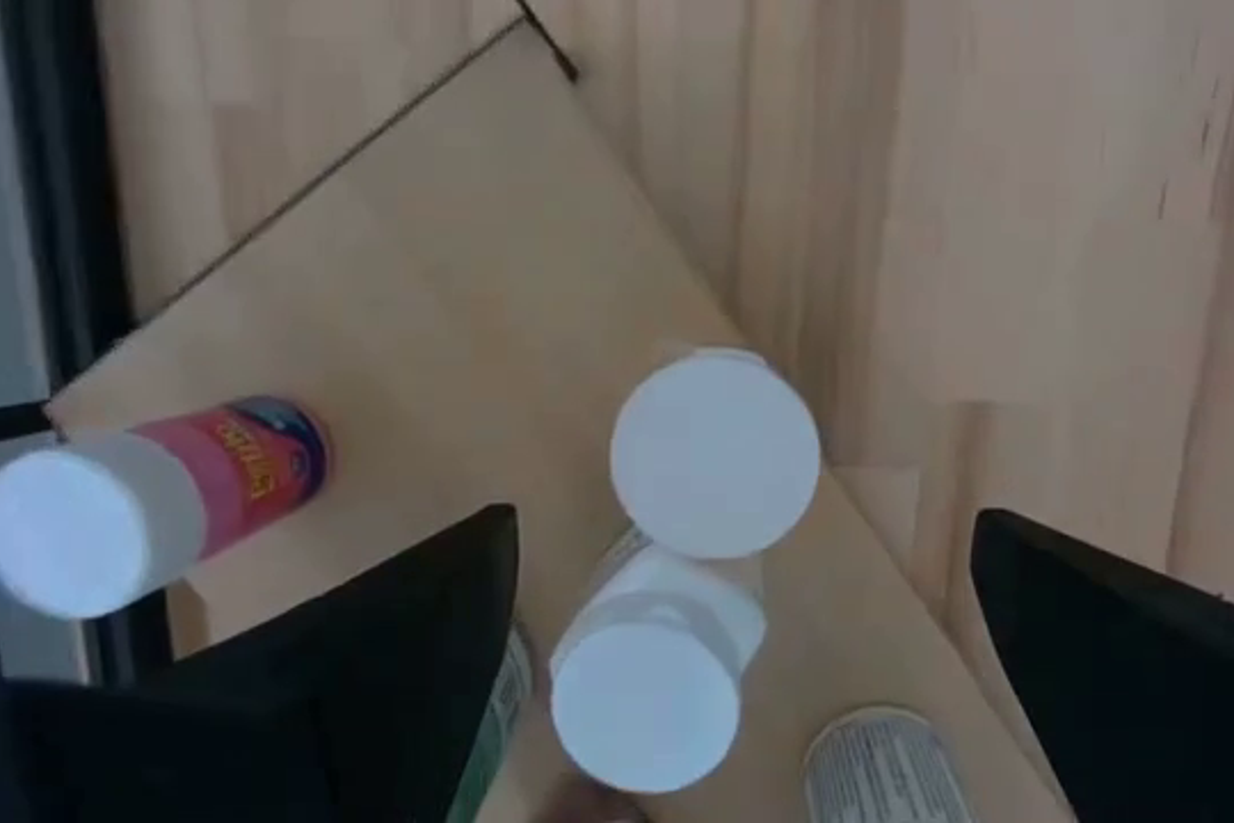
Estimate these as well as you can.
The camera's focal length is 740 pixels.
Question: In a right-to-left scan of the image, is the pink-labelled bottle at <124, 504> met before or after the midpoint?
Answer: after

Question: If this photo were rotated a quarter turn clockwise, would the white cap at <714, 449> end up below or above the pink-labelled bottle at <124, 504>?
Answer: below

